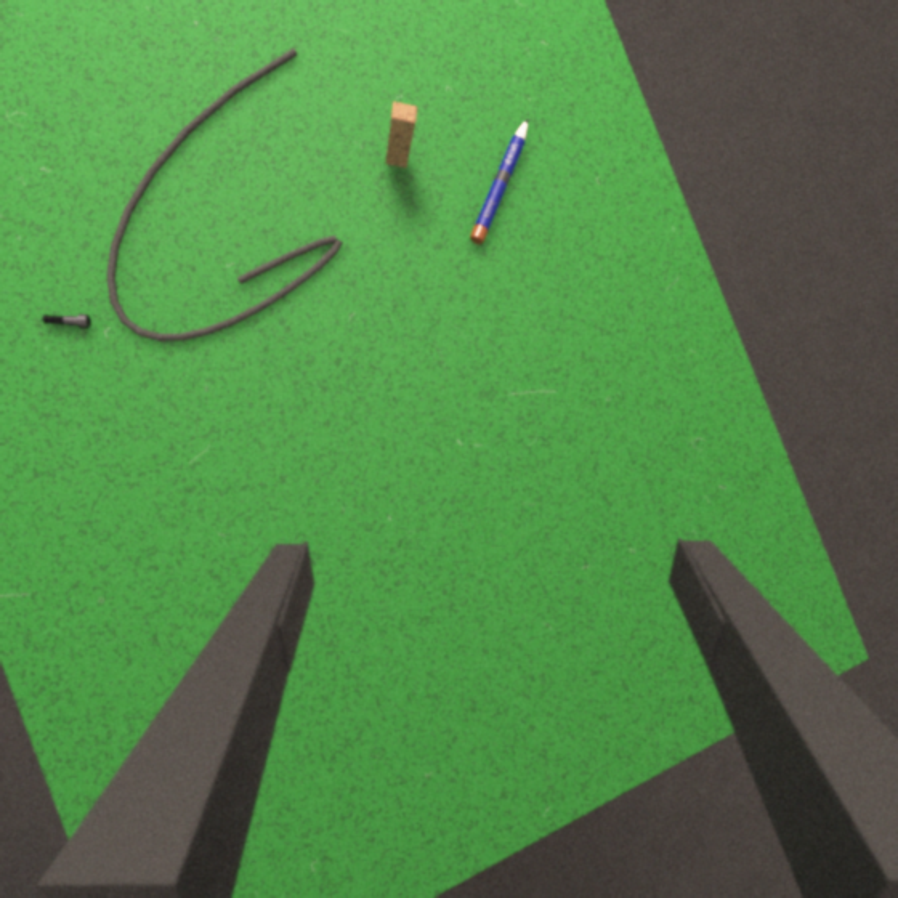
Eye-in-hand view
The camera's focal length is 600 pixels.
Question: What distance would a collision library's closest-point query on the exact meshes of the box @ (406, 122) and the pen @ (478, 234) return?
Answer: About 0.06 m.

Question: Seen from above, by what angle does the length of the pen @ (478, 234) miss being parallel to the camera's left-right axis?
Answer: About 68 degrees.

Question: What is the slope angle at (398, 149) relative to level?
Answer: About 90 degrees.

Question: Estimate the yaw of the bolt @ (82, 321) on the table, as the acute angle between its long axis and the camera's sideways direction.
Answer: About 1 degree.

